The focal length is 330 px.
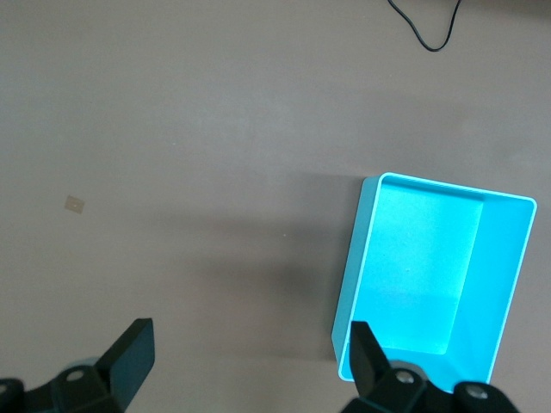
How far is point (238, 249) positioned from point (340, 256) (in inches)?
6.97

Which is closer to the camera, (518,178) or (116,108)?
(116,108)

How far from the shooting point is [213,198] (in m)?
0.555

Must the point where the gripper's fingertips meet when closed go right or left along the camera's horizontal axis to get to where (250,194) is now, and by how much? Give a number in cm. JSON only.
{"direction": "left", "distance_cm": 3.5}

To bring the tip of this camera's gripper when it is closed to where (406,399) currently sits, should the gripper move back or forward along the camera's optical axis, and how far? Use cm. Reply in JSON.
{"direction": "back", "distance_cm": 6.9}

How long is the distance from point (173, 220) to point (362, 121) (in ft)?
1.162

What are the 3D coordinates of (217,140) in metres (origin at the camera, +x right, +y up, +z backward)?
(-0.098, 0.110, -0.543)

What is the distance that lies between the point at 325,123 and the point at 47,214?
1.579 feet

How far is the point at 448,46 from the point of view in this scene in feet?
1.780

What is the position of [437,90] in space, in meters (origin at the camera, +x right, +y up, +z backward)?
(0.267, 0.195, -0.551)

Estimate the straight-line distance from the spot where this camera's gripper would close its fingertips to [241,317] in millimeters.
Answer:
443

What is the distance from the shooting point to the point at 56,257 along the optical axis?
554mm

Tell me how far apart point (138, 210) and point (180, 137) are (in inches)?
5.52

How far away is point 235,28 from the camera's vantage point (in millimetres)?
523

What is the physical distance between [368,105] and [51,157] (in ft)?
1.716

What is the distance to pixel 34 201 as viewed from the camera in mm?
541

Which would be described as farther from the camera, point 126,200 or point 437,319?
point 437,319

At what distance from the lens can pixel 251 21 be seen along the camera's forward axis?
0.523 m

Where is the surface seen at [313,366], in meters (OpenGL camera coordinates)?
(0.066, -0.289, -0.602)

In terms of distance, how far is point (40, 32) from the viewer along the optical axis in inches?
20.06

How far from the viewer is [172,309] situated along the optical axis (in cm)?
57.5

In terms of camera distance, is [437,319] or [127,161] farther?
[437,319]

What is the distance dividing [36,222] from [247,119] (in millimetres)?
388

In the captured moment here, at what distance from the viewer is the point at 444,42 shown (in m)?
0.541

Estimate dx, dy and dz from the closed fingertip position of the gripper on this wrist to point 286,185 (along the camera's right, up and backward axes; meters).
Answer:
(0.025, 0.097, -0.394)
